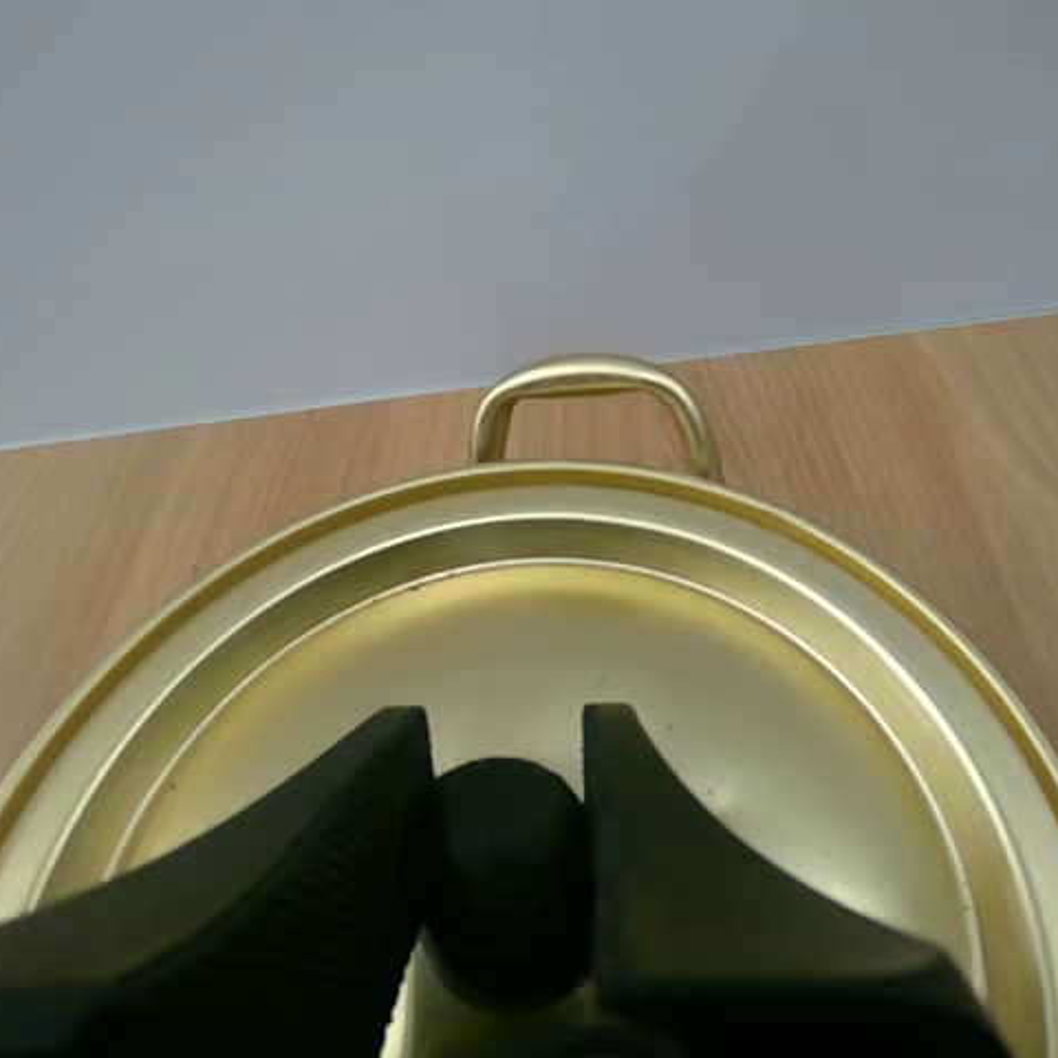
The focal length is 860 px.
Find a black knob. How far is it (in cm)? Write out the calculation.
Location: (508, 882)
Opposite edges: (508, 759), (508, 1010)
Span in the image = 1010 - 759 = 251 px
Physical span ≈ 3.2 cm
Depth = focal length * physical span / span in the image = 860 * 3.2 / 251 = 11.0 cm
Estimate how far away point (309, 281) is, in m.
0.288
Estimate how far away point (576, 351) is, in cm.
31.8
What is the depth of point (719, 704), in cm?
15.2
